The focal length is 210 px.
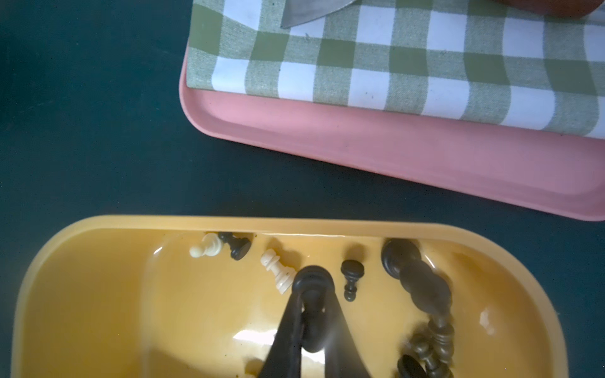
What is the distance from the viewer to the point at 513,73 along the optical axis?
133mm

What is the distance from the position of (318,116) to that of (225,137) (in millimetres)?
69

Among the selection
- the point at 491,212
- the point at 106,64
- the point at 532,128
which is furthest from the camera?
the point at 106,64

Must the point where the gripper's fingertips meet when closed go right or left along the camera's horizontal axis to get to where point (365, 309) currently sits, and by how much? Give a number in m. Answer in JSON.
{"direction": "right", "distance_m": 0.043}

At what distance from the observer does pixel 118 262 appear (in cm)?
13.4

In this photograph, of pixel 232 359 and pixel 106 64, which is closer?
pixel 232 359

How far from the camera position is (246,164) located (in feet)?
0.546

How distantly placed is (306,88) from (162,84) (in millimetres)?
128

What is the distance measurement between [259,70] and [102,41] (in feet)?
0.524

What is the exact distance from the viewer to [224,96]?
161 millimetres

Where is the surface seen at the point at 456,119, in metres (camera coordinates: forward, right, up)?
(0.141, 0.100, 0.041)

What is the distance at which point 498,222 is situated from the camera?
15.0cm

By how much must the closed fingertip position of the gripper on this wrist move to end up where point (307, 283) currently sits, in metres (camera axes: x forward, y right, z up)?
(0.001, 0.000, 0.009)

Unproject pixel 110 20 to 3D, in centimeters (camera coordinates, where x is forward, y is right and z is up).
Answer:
(18.7, -17.4, 13.6)

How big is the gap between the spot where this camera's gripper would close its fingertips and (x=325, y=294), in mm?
12

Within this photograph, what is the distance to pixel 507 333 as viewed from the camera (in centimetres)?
9.9

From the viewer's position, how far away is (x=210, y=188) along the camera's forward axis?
16.9 cm

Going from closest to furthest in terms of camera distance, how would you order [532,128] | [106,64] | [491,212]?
[532,128] → [491,212] → [106,64]

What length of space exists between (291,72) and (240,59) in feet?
0.130

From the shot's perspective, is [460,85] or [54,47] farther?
[54,47]

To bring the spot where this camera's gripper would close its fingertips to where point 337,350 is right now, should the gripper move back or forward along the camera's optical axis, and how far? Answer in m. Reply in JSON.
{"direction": "back", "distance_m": 0.032}

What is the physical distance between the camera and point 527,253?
5.83 inches

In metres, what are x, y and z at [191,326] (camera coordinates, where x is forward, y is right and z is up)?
(0.164, -0.089, -0.102)

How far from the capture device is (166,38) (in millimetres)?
180

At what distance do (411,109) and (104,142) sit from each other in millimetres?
249

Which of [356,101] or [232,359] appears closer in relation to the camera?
[356,101]

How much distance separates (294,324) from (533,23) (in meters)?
0.219
